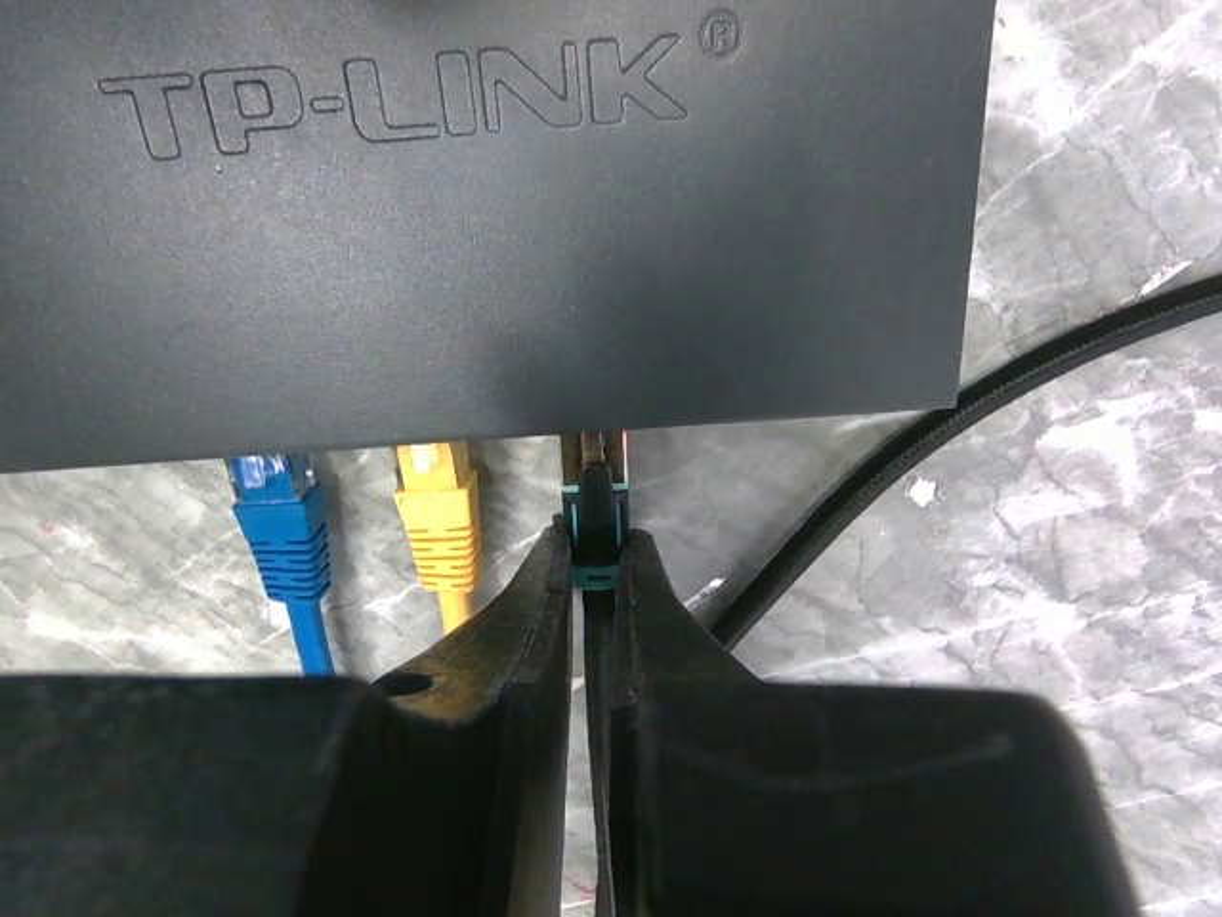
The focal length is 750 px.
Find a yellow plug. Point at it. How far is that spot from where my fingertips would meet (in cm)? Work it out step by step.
Where the fingertips would meet: at (598, 548), depth ≈ 14.9 cm
Yellow plug: at (440, 488), depth ≈ 13.3 cm
Ahead = object depth - fingertip depth = 13.3 - 14.9 = -1.6 cm
Right of the fingertips ≈ -2.7 cm
Down from the fingertips ≈ -1.3 cm
Distance = sqrt(ahead^2 + right^2 + down^2) = sqrt((-1.6)^2 + (-2.7)^2 + (-1.3)^2) = 3.4 cm
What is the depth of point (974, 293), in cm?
13.5
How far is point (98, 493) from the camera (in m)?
0.148
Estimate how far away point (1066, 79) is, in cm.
12.2
